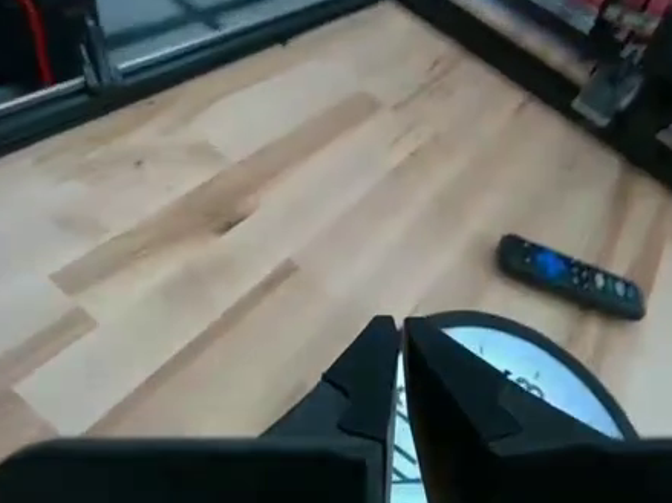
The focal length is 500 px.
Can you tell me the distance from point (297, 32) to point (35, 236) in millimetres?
382

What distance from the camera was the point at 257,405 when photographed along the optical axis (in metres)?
0.296

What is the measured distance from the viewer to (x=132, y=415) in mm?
274

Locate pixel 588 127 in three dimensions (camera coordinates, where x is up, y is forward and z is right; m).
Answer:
(0.168, 0.653, 0.342)

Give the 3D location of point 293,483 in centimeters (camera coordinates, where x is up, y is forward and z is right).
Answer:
(-1.7, 3.5, -0.3)

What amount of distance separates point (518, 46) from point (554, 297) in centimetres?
48.6

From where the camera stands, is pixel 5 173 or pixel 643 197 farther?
pixel 643 197

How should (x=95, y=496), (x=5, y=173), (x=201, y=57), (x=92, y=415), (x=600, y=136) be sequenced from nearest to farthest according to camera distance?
(x=95, y=496)
(x=92, y=415)
(x=5, y=173)
(x=201, y=57)
(x=600, y=136)

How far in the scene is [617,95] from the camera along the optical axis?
24.15 inches

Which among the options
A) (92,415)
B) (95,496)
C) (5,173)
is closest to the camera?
(95,496)

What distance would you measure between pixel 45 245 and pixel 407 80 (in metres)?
0.428

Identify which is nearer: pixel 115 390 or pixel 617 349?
pixel 115 390

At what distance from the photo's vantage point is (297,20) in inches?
23.39

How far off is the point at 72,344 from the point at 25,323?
2.9 centimetres

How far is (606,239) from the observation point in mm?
499

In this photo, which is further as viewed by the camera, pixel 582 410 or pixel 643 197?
pixel 643 197

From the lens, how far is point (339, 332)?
34.2 cm

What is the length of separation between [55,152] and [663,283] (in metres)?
0.552

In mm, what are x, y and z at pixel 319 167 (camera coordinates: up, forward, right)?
(74, 438, -14)

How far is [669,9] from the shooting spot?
0.420 m

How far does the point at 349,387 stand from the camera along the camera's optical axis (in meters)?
0.071

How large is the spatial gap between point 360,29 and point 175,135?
1.088ft

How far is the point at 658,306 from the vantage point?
1.481 feet
